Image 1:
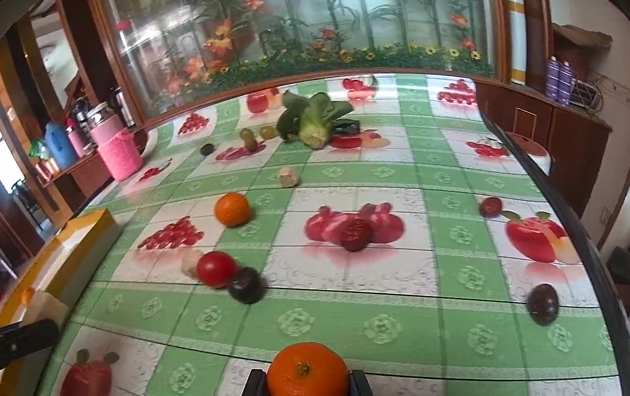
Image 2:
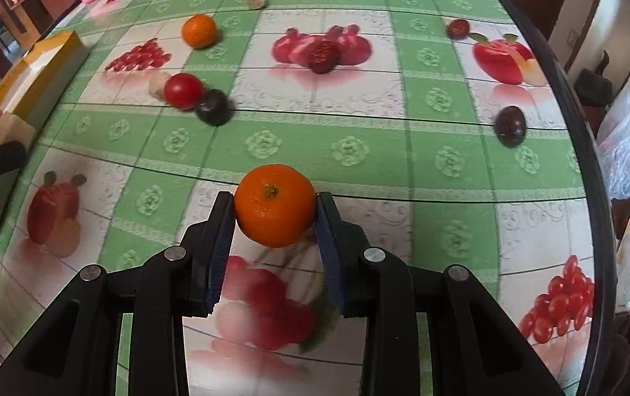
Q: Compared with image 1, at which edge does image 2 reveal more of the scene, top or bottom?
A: Bottom.
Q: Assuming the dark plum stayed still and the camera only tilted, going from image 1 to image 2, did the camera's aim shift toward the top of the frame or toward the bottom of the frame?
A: Toward the bottom of the frame.
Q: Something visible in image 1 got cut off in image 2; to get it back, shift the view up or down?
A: Up.
